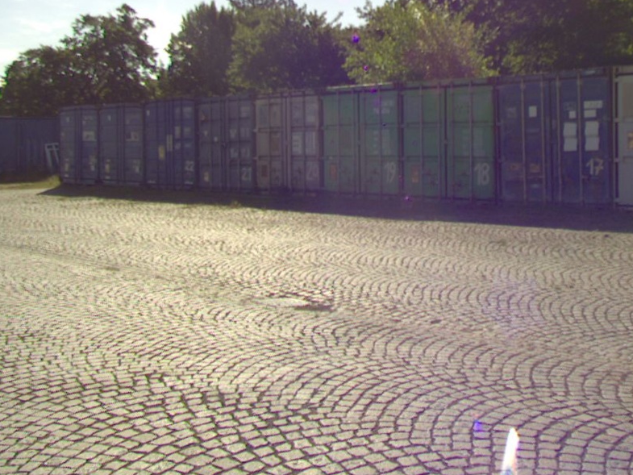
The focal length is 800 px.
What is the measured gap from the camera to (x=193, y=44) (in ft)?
206

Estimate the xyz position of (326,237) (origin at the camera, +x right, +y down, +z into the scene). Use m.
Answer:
(0.18, -0.02, 12.41)

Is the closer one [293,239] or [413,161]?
[293,239]

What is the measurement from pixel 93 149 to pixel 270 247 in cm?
1618

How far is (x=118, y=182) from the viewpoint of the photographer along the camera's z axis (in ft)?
83.2

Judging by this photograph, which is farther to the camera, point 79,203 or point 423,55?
point 423,55

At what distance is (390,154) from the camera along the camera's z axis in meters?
17.6

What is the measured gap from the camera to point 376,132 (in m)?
17.8

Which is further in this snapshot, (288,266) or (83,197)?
(83,197)

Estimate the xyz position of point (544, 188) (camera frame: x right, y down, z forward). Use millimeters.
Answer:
(4353, -897, 15030)

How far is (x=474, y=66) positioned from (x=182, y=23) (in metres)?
42.3

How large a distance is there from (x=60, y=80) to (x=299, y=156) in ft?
184

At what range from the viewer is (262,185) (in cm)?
2062

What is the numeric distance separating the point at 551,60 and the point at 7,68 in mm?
52524

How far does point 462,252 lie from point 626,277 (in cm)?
253

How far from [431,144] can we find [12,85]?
62227mm

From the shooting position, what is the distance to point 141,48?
71.9 metres

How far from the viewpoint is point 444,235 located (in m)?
12.1

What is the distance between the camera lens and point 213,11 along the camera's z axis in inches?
2522

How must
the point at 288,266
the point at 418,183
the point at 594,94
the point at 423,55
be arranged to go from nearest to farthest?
1. the point at 288,266
2. the point at 594,94
3. the point at 418,183
4. the point at 423,55

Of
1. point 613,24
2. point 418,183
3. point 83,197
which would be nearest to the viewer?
point 418,183

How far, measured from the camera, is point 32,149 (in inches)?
1365

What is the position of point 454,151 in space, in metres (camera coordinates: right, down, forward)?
(2.86, -1.72, 16.34)
